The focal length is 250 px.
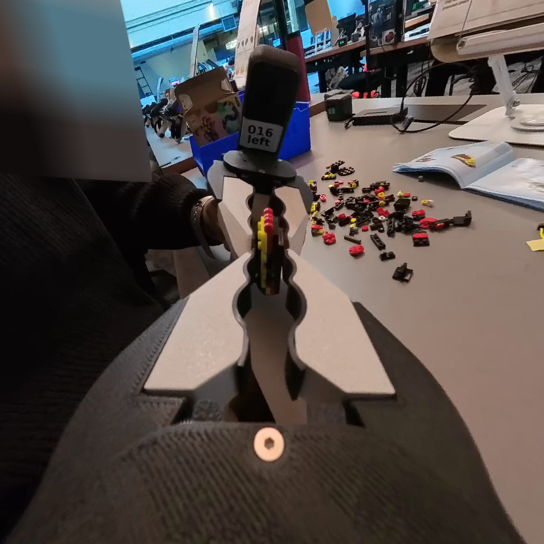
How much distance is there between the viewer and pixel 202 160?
56.2cm

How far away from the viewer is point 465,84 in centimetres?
212.6

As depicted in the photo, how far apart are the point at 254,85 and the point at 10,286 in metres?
0.230

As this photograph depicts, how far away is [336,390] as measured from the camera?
0.210ft

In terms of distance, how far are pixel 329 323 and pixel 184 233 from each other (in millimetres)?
286

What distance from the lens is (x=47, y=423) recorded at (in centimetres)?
15.9

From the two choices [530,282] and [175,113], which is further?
[175,113]

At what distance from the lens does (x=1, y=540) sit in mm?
135

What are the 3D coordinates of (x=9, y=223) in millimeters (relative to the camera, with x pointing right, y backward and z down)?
(-177, -166, -33)

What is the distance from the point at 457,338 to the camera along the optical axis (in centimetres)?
20.2

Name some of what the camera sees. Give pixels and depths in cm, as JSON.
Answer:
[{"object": "open instruction booklet", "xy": [485, 170], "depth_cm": 35.3}, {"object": "grey table", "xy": [454, 330], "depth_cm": 20.8}, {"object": "assembly", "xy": [263, 250], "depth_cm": 13.4}]

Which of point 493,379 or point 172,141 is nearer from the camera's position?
point 493,379

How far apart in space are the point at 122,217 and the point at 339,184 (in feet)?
1.179

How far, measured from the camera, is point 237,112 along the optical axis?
2.019ft

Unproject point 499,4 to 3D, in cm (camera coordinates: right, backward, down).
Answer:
(30.9, -33.9, -36.5)

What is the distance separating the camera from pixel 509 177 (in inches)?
12.98

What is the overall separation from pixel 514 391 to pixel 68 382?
312 mm

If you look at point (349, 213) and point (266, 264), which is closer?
point (266, 264)
